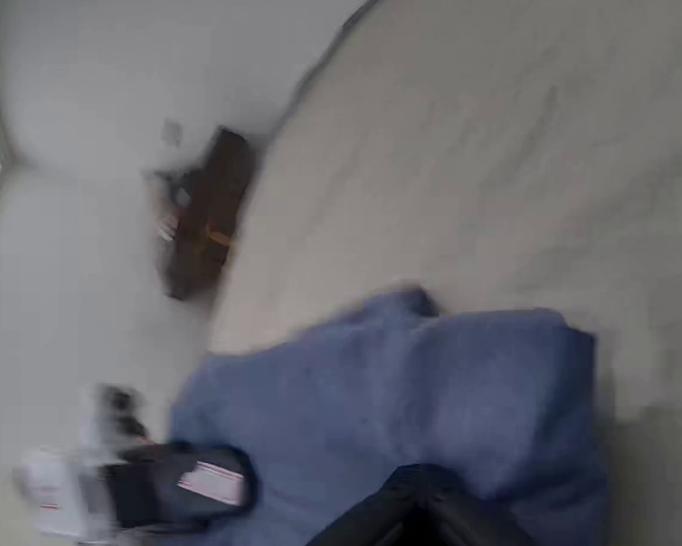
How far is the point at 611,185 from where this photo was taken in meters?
0.101

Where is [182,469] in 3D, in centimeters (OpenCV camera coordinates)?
(-9.4, 10.1, 15.5)

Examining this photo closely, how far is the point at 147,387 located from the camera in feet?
6.067

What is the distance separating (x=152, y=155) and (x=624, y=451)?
7.262 feet

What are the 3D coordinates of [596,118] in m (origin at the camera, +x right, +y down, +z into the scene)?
(0.109, -0.077, 0.114)

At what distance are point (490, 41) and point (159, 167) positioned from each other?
2.100 meters

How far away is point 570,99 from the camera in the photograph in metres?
0.130

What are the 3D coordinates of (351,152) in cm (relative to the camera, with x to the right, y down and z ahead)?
(0.8, -13.5, 36.7)

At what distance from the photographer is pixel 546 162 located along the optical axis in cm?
13.3

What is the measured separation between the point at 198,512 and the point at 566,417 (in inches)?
7.27

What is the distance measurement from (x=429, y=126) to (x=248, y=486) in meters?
0.261

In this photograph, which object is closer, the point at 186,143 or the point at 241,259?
the point at 241,259

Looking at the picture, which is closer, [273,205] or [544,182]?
[544,182]

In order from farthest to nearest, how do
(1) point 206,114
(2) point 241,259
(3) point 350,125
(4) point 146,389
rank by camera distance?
(4) point 146,389
(1) point 206,114
(2) point 241,259
(3) point 350,125

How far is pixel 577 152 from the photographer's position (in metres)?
0.119

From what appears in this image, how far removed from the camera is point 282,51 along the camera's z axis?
3.845 ft

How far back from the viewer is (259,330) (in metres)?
0.480

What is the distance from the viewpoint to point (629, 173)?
0.094m

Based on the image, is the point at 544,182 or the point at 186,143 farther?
the point at 186,143

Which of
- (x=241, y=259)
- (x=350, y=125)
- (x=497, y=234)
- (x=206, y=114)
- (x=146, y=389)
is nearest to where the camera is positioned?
(x=497, y=234)

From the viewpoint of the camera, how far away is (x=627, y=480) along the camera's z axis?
0.206 feet

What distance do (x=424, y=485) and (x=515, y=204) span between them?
128mm

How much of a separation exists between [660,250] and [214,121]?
1.798 metres
